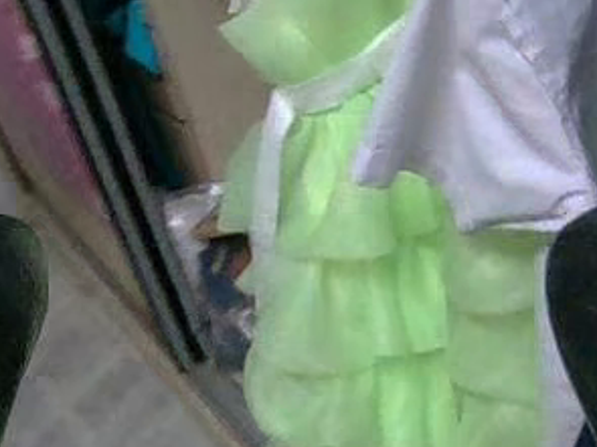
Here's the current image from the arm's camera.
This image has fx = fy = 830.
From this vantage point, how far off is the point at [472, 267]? 61.9 centimetres.
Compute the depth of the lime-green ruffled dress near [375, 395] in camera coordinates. 71.4 centimetres.
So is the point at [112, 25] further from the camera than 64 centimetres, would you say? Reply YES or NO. YES.
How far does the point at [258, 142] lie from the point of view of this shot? 72.1 centimetres.
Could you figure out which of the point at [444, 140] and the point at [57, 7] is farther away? The point at [57, 7].
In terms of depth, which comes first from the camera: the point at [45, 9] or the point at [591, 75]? The point at [591, 75].
